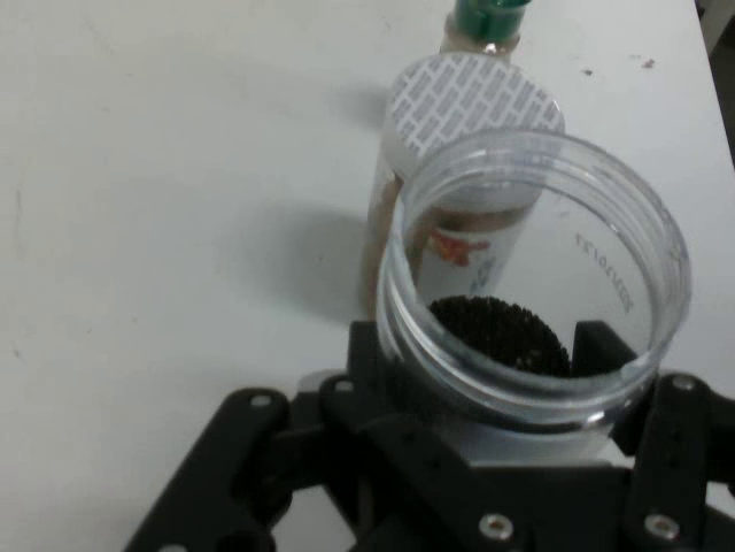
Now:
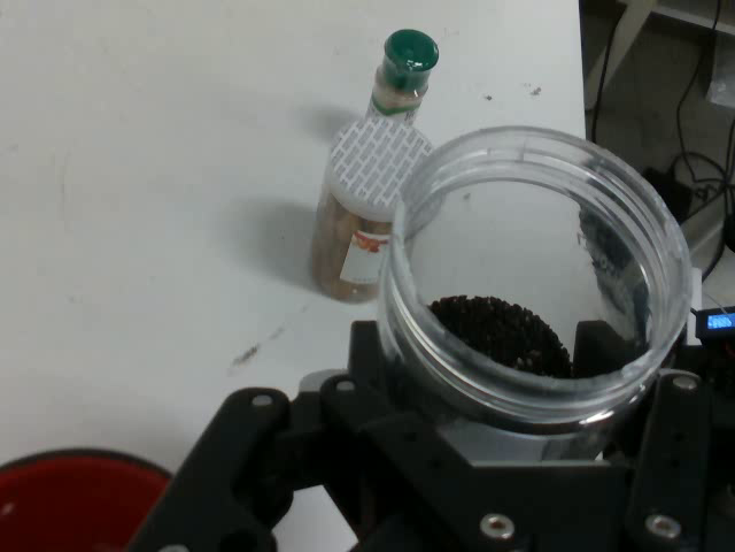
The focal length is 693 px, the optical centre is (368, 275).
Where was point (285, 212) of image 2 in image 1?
[323, 223]
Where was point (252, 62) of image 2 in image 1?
[276, 39]
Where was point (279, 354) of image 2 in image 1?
hidden
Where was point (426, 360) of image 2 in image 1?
moved
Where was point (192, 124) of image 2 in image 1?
[198, 115]
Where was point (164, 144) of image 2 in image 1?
[160, 140]
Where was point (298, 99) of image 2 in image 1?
[337, 81]
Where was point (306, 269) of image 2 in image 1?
[354, 300]
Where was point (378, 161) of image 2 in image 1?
[465, 117]
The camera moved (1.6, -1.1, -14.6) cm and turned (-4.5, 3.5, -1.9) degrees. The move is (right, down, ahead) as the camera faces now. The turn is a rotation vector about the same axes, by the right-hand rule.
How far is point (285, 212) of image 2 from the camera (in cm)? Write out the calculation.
Match in image 1: (323, 223)
Lens distortion: small
With the camera's turn undone = (323, 223) rotated by (4.5, -3.5, 1.9) degrees = (282, 165)
Parallax in y = 165 - 212 = -47 px
Pixels from centre = 165 - 275 = -110 px
Depth = (focal length * move down - pixels from centre * move ahead) / parallax = (693 * (-1.1) - (-110) * (-14.6)) / (-47) = (-762.3 - 1606) / (-47) = -2368.3 / (-47) = 50.4 cm
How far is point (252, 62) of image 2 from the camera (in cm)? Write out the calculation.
Match in image 1: (276, 39)
Lens distortion: small
With the camera's turn undone = (276, 39) rotated by (4.5, -3.5, 1.9) degrees = (238, -30)
Parallax in y = -30 - 62 = -92 px
Pixels from centre = -30 - 275 = -305 px
Depth = (focal length * move down - pixels from centre * move ahead) / parallax = (693 * (-1.1) - (-305) * (-14.6)) / (-92) = (-762.3 - 4453) / (-92) = -5215.3 / (-92) = 56.7 cm
